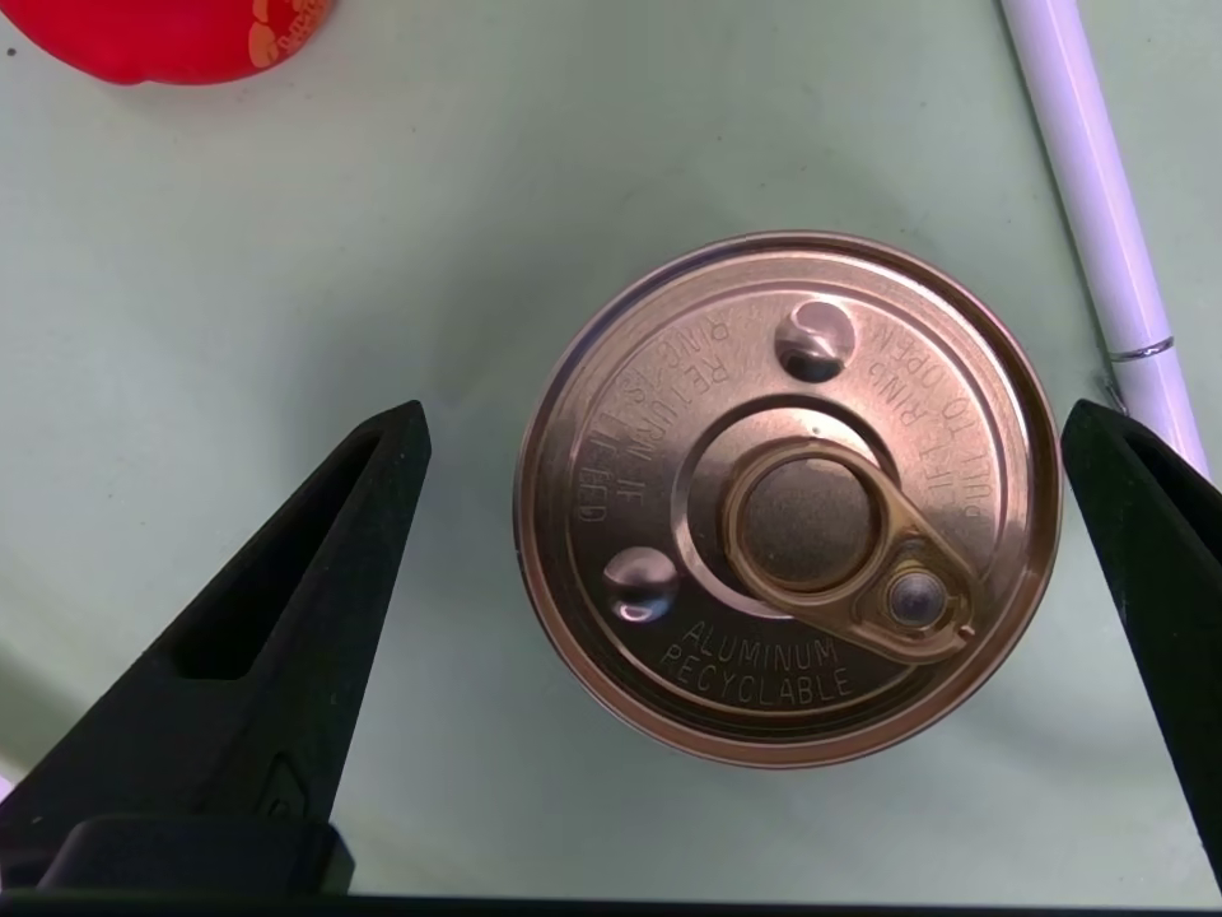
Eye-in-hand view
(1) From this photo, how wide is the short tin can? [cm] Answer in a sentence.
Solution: The short tin can is approximately 7.1 cm in width.
